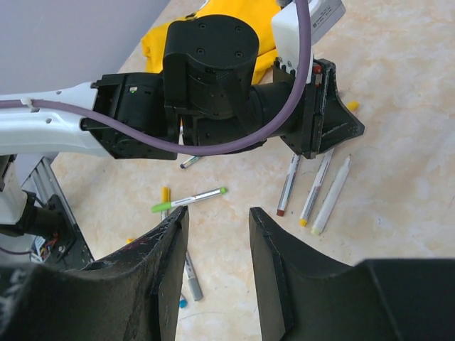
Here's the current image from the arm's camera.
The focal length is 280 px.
Input: Distance of the lime-capped pen at pixel x=168, y=205 from the lens? (in centimetres)
Output: 47.4 cm
Input: lateral offset of the lime-capped pen at pixel x=168, y=205 from the gripper fingers? (in centimetres)
Output: 9.6 cm left
